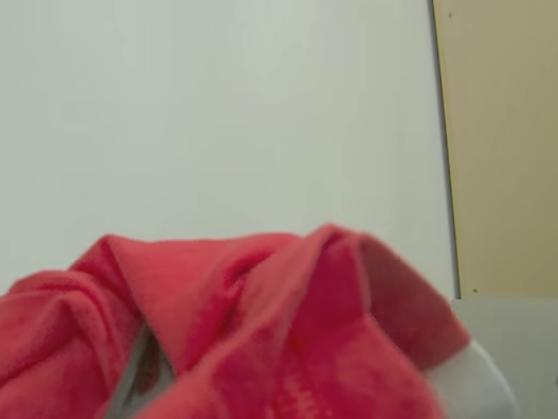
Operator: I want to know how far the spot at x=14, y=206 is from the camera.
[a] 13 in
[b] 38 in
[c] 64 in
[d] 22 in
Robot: d
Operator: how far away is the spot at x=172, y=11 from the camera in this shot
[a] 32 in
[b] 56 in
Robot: a
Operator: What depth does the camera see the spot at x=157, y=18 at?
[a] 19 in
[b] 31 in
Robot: b
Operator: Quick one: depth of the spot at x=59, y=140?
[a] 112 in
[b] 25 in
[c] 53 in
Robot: b
